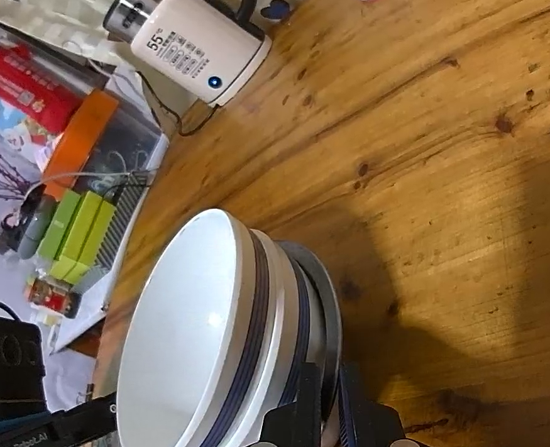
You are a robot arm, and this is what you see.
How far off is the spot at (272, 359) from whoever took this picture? Approx. 11.4 centimetres
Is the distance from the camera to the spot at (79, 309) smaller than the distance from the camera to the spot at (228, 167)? No
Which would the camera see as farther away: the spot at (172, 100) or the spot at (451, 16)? The spot at (172, 100)
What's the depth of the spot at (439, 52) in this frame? Approx. 22.7 centimetres
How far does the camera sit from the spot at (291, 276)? Approx. 13.5 centimetres
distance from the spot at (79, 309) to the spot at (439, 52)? Approx. 90.9 centimetres
